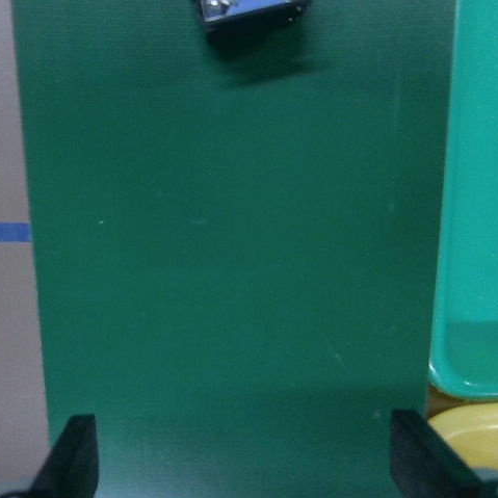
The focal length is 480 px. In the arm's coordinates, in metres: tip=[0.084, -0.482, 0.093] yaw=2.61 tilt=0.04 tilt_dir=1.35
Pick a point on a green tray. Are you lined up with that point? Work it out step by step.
Green tray: at (483, 338)
Going straight down, the gripper lands at: (234, 385)
Gap right in the image ≈ 0.135 m
Gap up in the image ≈ -0.007 m (measured in the arm's xy plane; from this camera angle, the point appears above the landing spot)
Image right, in the arm's axes = (cos(yaw), sin(yaw)) = (cos(2.61), sin(2.61)) = (-0.862, 0.507)
Image up, in the arm's axes = (-sin(yaw), cos(yaw)) = (-0.507, -0.862)
Move = gap right × image right + gap up × image up = 0.135 × (-0.862, 0.507) + (-0.007) × (-0.507, -0.862) = (-0.113, 0.074) m
Goal = tip + move = (0.084, -0.482) + (-0.113, 0.074) = (-0.029, -0.408) m
Distance to move = √((-0.113)² + 0.074²) = 0.135 m
Lined up (within 0.02 m)? 0.135 ≥ 0.02, so no
